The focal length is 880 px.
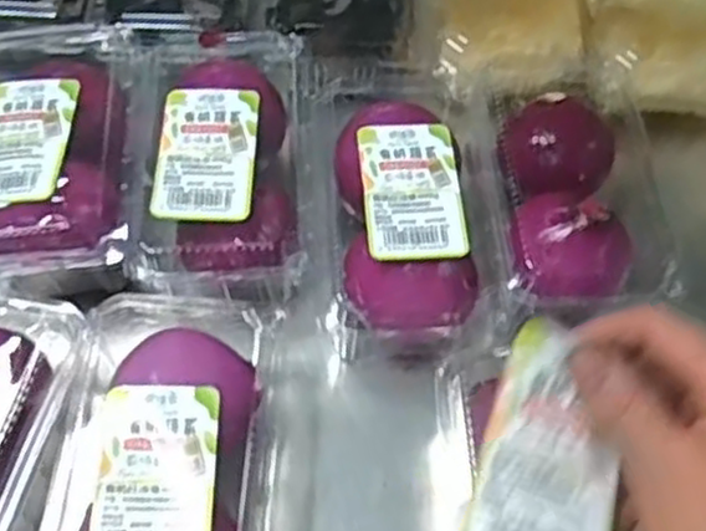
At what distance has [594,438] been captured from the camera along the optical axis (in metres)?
0.328

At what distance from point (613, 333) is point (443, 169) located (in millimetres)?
206

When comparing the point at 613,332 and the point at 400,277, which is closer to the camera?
the point at 613,332

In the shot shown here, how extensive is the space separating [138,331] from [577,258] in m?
0.252

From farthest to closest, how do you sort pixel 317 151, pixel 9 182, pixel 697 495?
pixel 317 151, pixel 9 182, pixel 697 495

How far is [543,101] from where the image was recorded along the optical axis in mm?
550

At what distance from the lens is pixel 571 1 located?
22.87 inches

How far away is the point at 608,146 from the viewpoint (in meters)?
0.558

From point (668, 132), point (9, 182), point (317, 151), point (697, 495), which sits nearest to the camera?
point (697, 495)

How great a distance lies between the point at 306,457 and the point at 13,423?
16.2 cm

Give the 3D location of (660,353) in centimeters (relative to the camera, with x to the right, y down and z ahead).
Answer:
(10.8, 3.1, 31.0)

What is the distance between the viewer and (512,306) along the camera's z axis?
0.486m

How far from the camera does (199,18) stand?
0.581m

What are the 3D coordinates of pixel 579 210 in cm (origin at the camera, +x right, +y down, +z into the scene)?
(12.9, -3.1, 50.1)

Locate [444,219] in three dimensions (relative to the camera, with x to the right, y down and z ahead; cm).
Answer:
(5.1, -2.6, 49.3)

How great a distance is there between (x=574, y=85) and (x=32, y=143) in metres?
0.350

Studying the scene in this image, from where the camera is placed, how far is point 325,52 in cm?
59.9

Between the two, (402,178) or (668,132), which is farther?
(668,132)

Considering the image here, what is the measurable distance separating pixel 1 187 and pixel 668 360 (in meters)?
0.361

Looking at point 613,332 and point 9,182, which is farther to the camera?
point 9,182

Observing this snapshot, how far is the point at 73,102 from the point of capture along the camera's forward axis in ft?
1.696

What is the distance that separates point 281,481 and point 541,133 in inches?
10.18

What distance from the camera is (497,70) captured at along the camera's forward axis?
0.557 m
